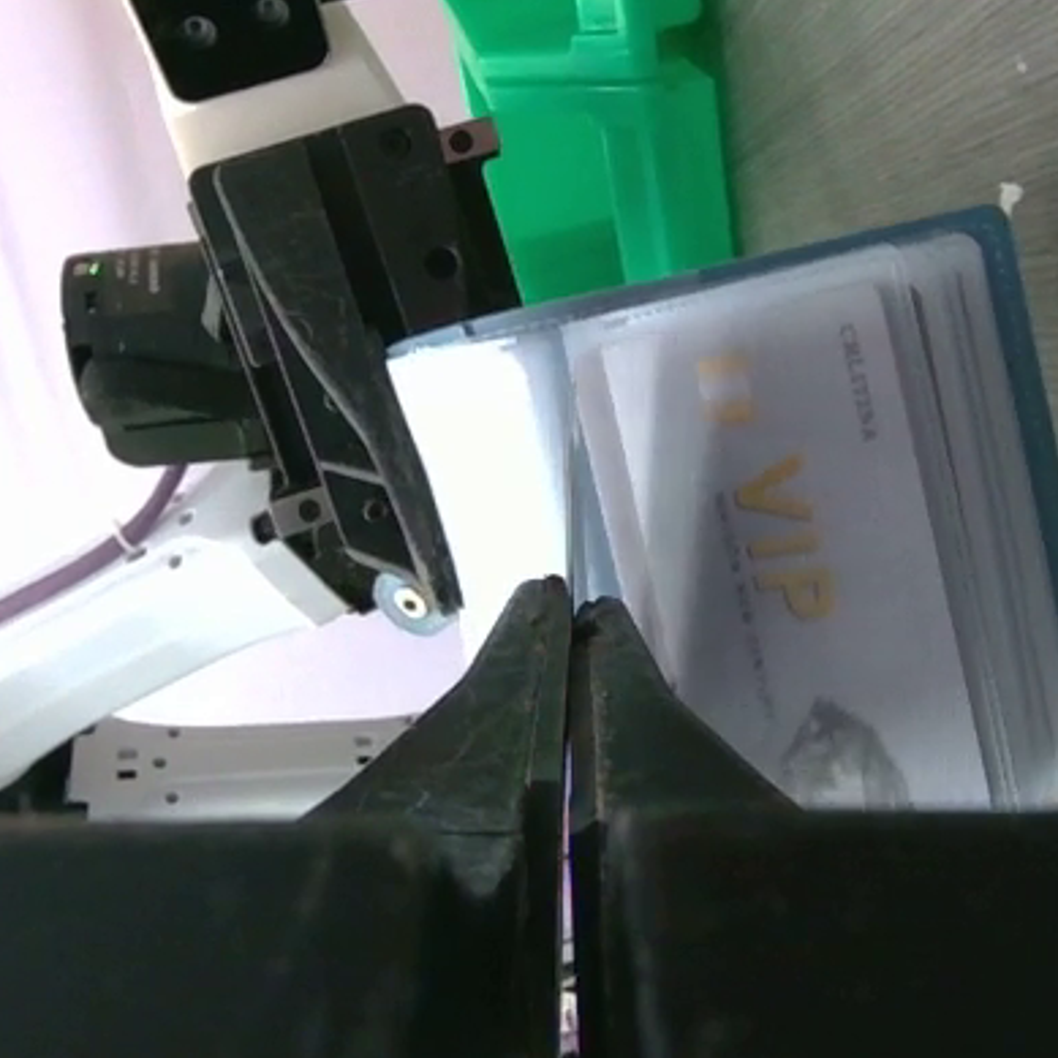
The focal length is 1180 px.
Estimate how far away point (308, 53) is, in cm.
29.1
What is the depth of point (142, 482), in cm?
87.6
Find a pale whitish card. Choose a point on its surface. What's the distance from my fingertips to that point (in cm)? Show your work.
Where the fingertips would meet: at (574, 601), depth ~ 14.9 cm
Pale whitish card: at (752, 387), depth ~ 16.5 cm
Forward = object depth - fingertip depth = 16.5 - 14.9 = 1.6 cm
Right of the fingertips ~ 2.5 cm
Down from the fingertips ~ -2.8 cm
Straight-line distance = sqrt(forward**2 + right**2 + down**2) = sqrt(1.6**2 + 2.5**2 + (-2.8)**2) = 4.1 cm
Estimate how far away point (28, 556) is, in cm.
87.4
